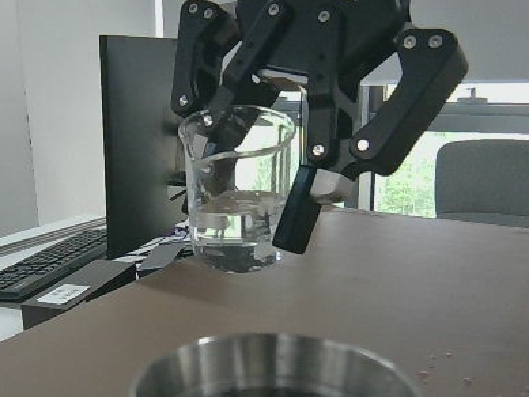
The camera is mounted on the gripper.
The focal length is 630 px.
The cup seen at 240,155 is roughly 5 cm across.
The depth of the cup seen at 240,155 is 26 cm.
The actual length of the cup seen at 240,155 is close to 7 cm.
